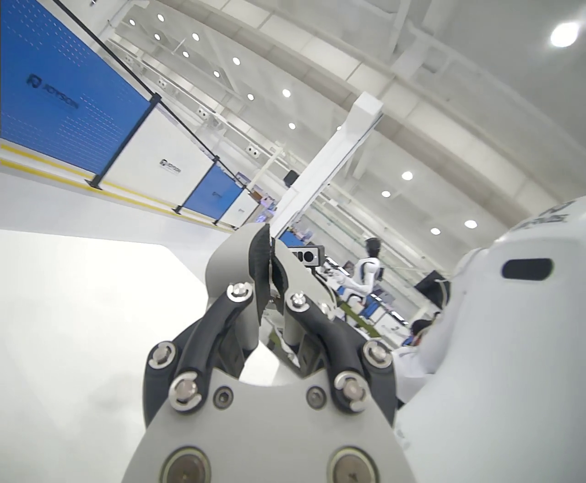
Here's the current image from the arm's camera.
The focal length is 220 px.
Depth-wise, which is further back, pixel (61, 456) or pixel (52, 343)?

pixel (52, 343)

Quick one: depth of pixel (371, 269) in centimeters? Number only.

249

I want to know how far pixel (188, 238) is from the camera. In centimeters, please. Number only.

299

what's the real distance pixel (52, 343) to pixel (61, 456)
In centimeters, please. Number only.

16

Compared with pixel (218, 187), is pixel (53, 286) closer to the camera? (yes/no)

Yes.

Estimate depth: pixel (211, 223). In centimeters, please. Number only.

463

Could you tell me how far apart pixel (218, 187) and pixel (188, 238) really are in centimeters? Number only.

149

